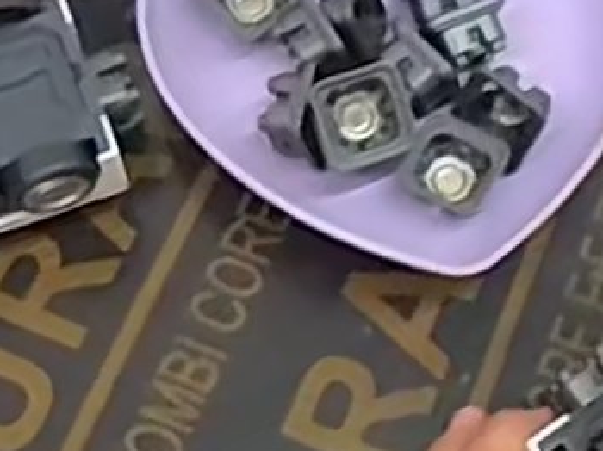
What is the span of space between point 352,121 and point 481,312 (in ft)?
0.218

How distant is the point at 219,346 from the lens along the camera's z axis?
36.6cm

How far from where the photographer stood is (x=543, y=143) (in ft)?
1.242

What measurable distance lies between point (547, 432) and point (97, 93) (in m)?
0.149

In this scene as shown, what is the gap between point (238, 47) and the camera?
387 mm

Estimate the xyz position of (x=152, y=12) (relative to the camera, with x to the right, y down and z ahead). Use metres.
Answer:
(-0.043, -0.062, 0.378)

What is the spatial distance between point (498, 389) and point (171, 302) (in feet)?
0.316

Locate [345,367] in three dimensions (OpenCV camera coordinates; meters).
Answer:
(0.012, 0.040, 0.365)

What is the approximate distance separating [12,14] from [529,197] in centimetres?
15.4

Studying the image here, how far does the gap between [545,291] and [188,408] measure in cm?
10.7

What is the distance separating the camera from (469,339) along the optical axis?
1.207ft

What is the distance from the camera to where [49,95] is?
35.3cm

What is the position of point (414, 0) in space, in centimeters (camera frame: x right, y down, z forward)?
(3.4, -6.7, 38.6)

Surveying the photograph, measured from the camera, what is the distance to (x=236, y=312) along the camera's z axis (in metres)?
0.370

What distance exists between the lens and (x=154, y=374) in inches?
14.40

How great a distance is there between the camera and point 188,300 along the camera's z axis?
14.65 inches

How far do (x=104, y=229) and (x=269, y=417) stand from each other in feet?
0.246

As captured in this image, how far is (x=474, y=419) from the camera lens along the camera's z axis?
0.342 meters
